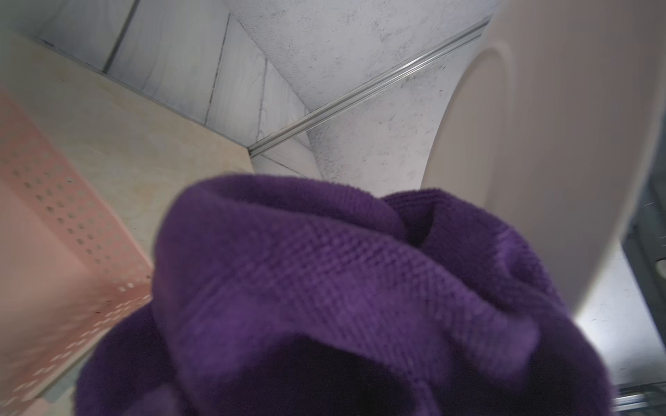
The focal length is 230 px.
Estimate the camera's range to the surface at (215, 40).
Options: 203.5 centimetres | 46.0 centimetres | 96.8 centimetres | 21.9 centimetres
46.0 centimetres
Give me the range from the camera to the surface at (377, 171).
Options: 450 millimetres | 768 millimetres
768 millimetres
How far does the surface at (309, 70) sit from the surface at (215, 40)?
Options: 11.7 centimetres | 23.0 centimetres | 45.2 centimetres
23.0 centimetres
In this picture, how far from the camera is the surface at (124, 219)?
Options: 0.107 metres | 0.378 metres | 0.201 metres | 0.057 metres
0.378 metres
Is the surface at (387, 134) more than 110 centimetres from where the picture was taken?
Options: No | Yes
No
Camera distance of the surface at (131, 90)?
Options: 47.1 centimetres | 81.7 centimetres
47.1 centimetres
